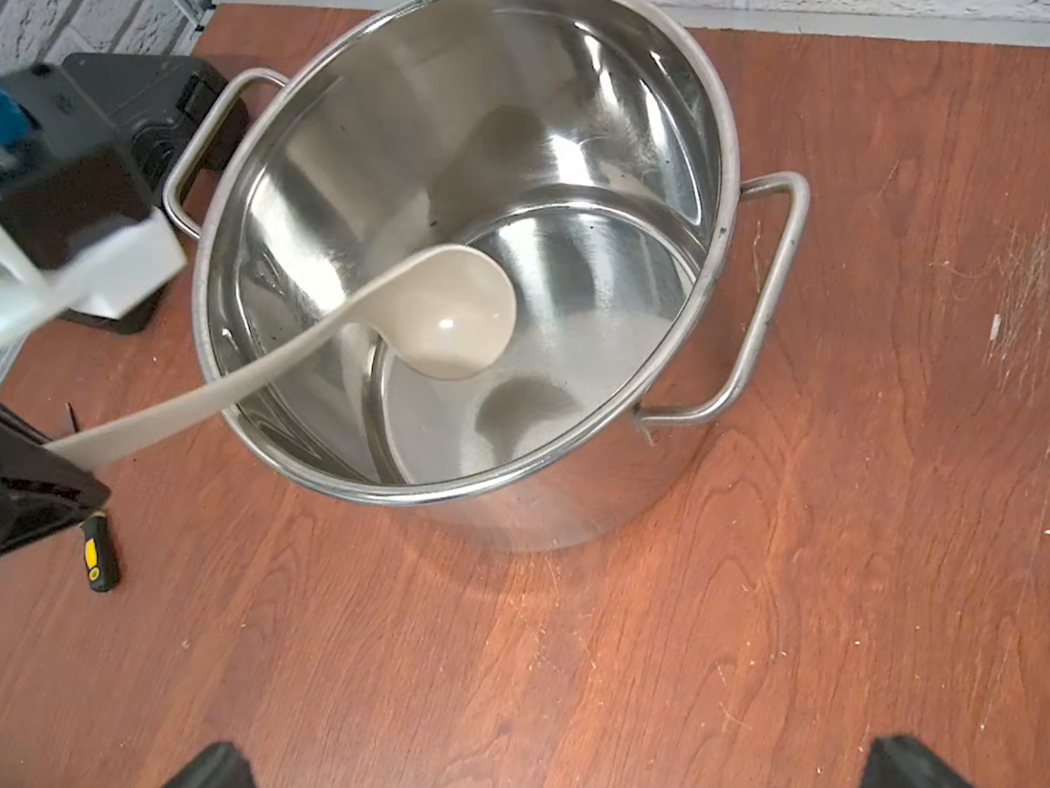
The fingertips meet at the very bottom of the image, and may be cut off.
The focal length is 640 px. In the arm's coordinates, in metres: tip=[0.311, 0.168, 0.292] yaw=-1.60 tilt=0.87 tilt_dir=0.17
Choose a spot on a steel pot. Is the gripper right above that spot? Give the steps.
Steel pot: pixel (515, 119)
Spot straight below the gripper: (686, 716)
Gap right in the image ≈ -0.083 m
Gap up in the image ≈ 0.325 m
Image right, in the arm's axes = (cos(yaw), sin(yaw)) = (cos(-1.60), sin(-1.60)) = (-0.029, -1.000)
Image up, in the arm's axes = (-sin(yaw), cos(yaw)) = (1.000, -0.029)
Move = gap right × image right + gap up × image up = -0.083 × (-0.029, -1.000) + 0.325 × (1.000, -0.029) = (0.327, 0.074) m
Goal = tip + move = (0.311, 0.168) + (0.327, 0.074) = (0.638, 0.242) m
Length of the move = √(0.327² + 0.074²) = 0.335 m
Lined up (within 0.02 m)? 0.335 ≥ 0.02, so no
